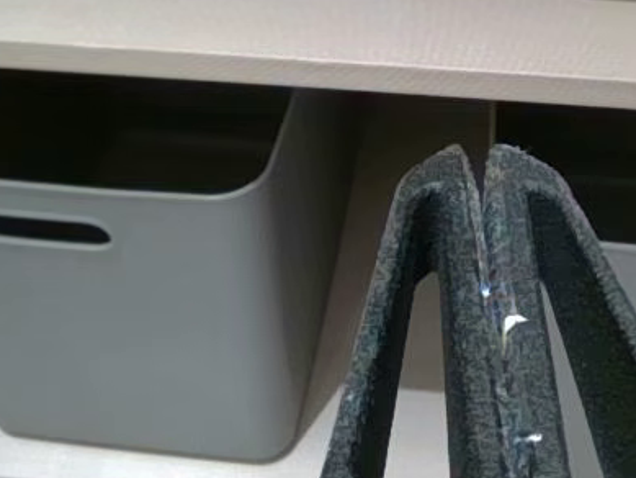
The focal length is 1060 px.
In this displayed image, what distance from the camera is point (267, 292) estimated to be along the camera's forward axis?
0.62 m

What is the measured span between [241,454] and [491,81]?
416 millimetres

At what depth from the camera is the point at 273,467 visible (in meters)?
0.78

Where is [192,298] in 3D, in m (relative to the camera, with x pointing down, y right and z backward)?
(0.035, -0.074, -0.622)

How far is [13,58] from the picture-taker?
0.48m

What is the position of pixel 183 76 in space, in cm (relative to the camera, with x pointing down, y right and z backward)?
(-7.2, -5.9, -46.9)

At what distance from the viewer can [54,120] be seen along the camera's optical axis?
815 millimetres

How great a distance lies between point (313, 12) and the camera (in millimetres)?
474

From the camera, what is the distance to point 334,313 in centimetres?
82.4

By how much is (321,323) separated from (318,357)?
26 mm

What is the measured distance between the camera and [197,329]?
0.65 metres

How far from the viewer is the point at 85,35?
0.47 meters

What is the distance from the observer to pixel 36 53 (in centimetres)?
47.3

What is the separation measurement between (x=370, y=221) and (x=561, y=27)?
1.359 feet

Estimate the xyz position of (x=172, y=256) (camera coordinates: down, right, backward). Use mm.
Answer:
(9, -81, -593)
